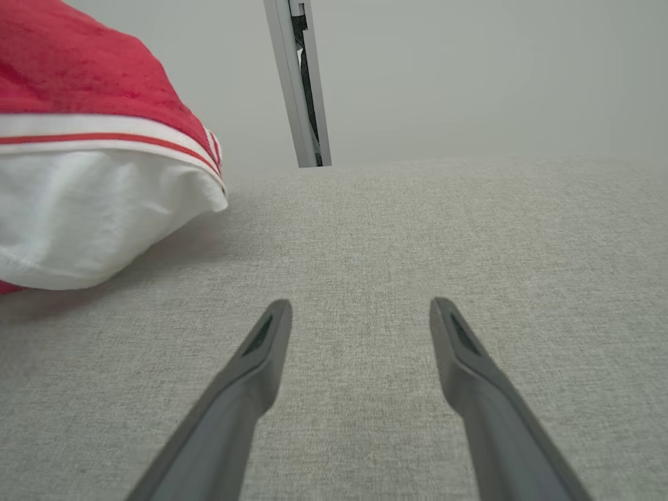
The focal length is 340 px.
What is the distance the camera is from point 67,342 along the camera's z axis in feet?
0.651

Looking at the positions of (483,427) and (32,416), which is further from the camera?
(32,416)

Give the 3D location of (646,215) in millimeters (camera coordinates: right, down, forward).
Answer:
(240, -27, 246)

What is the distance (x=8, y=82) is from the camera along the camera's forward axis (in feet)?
0.521

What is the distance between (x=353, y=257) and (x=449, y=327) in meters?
0.141

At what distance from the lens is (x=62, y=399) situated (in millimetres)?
171

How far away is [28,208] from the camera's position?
174mm

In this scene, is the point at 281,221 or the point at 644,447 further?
the point at 281,221

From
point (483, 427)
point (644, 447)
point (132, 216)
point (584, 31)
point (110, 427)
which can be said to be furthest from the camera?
point (584, 31)

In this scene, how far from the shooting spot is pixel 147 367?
0.179 m

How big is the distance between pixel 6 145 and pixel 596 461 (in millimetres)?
284

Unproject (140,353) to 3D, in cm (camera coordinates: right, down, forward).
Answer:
(-10.1, 5.4, 18.7)

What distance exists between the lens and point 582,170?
317 millimetres

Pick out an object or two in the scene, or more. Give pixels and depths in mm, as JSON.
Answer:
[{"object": "garment", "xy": [49, 194], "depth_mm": 173}]

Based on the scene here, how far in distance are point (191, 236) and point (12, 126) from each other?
12.4cm

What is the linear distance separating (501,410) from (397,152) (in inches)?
23.87

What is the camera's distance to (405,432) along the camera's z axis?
141mm

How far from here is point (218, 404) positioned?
0.070m
